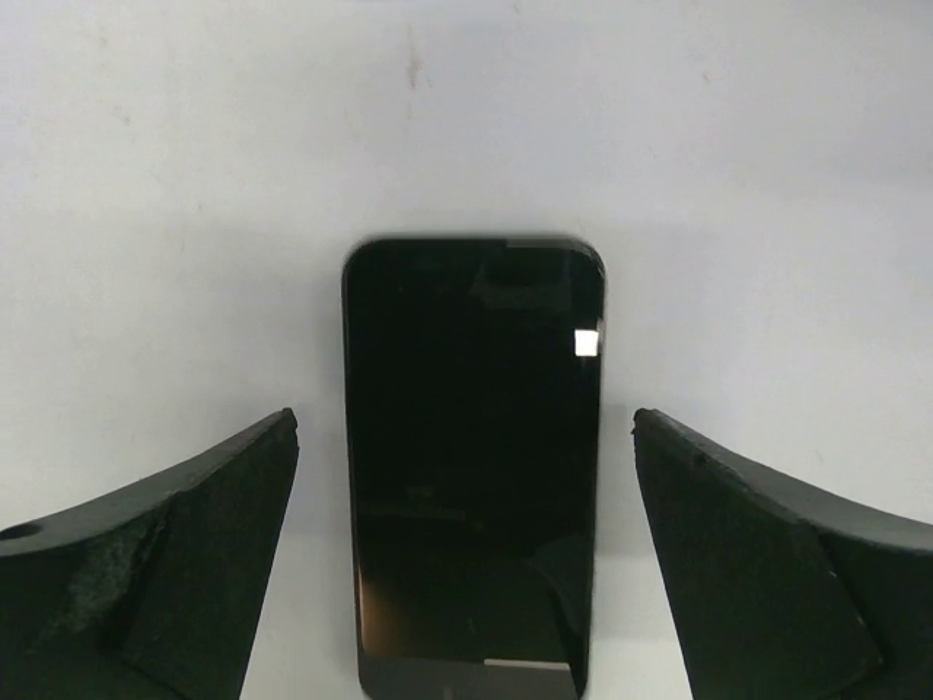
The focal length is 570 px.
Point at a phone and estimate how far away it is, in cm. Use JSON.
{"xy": [474, 334], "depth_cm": 15.4}
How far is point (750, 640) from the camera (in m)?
0.087
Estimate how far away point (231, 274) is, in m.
0.162
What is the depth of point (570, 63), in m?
0.144
